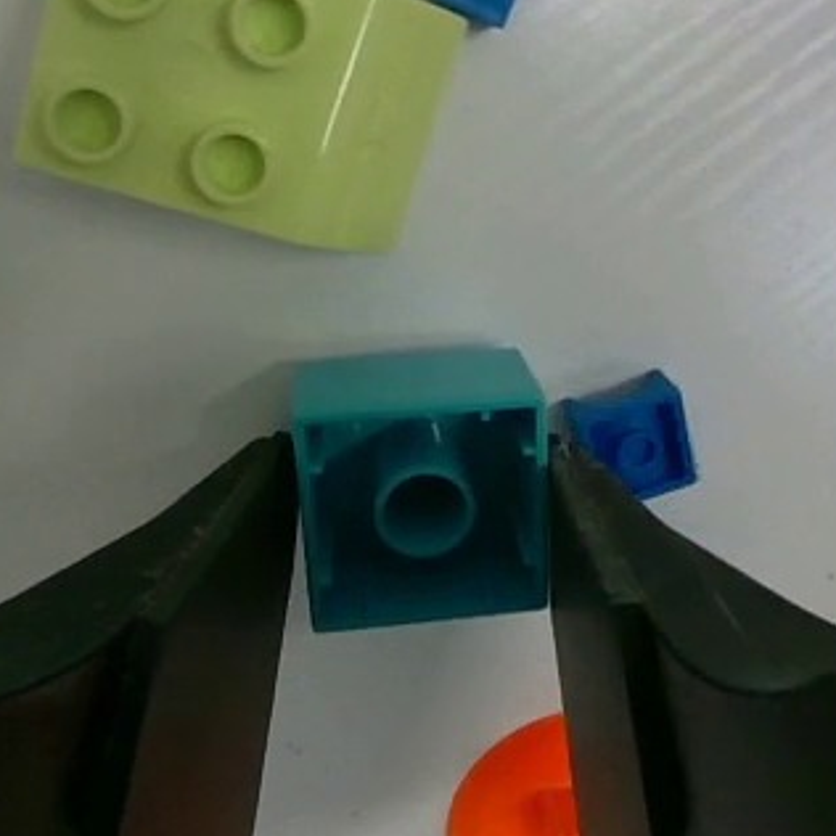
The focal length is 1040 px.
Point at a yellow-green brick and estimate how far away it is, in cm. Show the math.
Pixel: (236, 83)
Endpoints: (47, 20), (426, 144)
Apparent span = sqrt((426 - 47)^2 + (144 - 20)^2) = 399 px
True span: about 4.7 cm
Distance from the camera = focal length * true span / apparent span = 1040 * 4.7 / 399 = 12.3 cm
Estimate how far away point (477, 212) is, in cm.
14.4
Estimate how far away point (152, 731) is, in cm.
8.7
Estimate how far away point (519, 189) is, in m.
0.14
